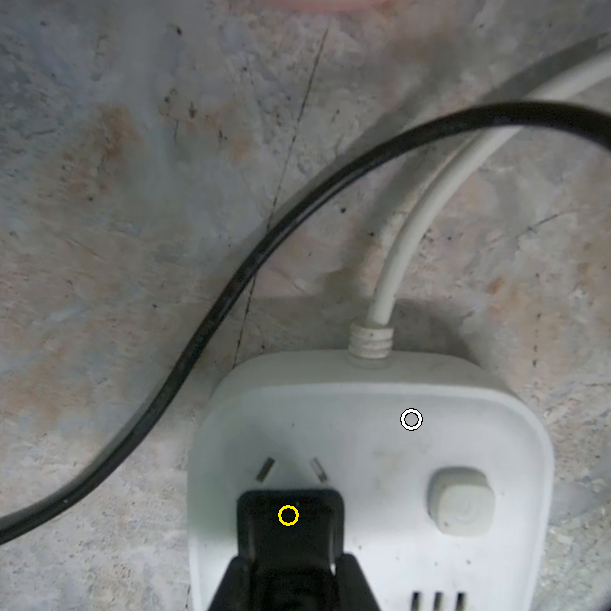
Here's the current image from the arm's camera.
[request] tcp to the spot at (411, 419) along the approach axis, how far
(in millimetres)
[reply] 19 millimeters
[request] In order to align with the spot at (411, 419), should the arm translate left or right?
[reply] right
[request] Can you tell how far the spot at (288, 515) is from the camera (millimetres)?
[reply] 97 millimeters
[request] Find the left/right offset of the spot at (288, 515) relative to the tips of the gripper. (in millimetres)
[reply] left 1 millimeter
